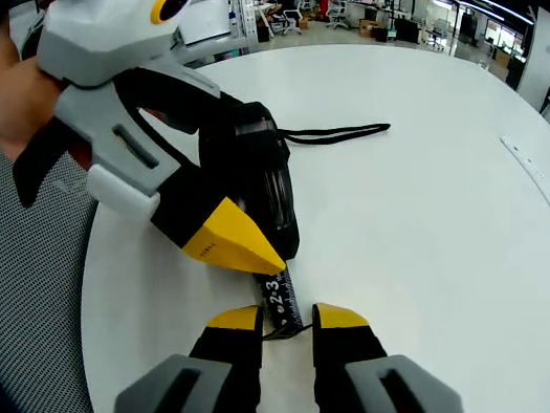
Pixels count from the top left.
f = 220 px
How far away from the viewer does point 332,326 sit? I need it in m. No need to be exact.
Approximately 0.08 meters.
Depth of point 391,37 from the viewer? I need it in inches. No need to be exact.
Approximately 107 inches.
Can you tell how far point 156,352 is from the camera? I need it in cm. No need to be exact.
Approximately 11 centimeters.
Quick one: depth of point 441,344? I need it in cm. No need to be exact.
Approximately 9 centimeters.
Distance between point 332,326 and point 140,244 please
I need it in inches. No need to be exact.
Approximately 7 inches.
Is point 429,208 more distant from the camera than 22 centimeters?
No.
